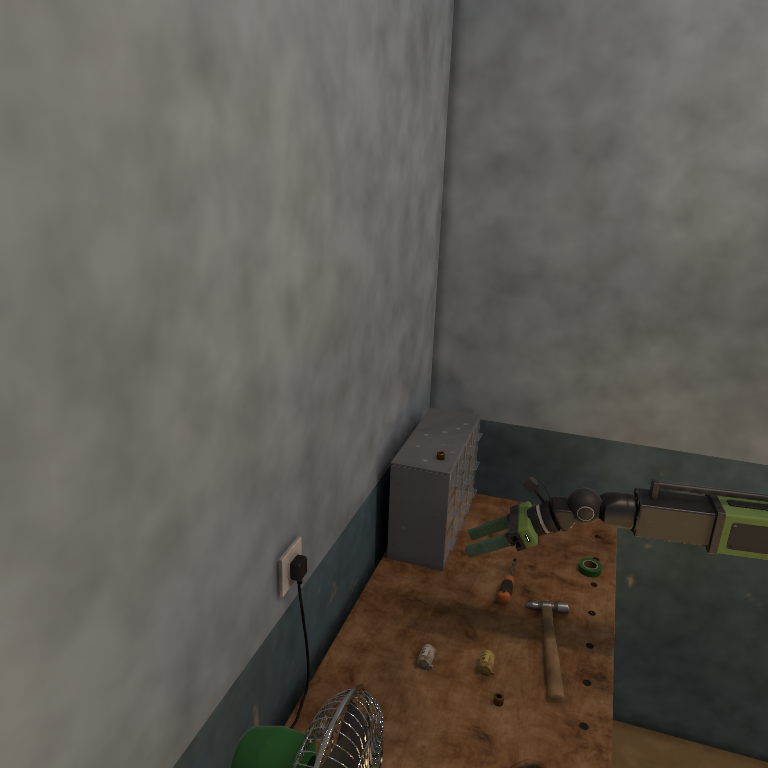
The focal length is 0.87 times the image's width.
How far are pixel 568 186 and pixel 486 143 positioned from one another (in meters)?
0.267

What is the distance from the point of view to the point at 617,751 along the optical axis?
2.323 meters

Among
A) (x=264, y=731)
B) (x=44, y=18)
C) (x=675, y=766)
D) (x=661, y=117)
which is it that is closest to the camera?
(x=44, y=18)

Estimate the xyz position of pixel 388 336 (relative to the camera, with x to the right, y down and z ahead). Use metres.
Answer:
(0.011, -0.121, 1.708)

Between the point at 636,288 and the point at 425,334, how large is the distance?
62.9 cm

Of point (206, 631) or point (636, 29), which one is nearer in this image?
point (206, 631)

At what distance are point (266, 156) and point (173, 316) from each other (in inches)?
12.32

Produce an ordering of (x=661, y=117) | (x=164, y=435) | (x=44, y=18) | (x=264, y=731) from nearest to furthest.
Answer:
(x=44, y=18)
(x=164, y=435)
(x=264, y=731)
(x=661, y=117)

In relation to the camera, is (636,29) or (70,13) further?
(636,29)

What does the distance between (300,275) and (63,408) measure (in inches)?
21.99

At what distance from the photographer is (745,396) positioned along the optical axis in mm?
1935

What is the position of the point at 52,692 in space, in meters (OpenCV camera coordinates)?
(-0.359, 0.334, 0.724)

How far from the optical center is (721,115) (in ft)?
5.672

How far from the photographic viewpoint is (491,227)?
2.010m

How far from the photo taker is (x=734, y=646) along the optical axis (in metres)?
2.201

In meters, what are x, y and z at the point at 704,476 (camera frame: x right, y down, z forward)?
(0.981, 0.283, 2.049)

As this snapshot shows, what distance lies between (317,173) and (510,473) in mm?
1387

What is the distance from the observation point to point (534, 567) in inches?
72.41

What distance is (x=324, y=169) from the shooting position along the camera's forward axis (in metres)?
1.195

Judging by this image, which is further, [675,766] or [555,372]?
[675,766]

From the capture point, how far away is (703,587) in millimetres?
2168

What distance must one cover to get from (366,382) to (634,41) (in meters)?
1.132

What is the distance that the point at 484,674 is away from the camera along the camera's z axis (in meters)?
1.464
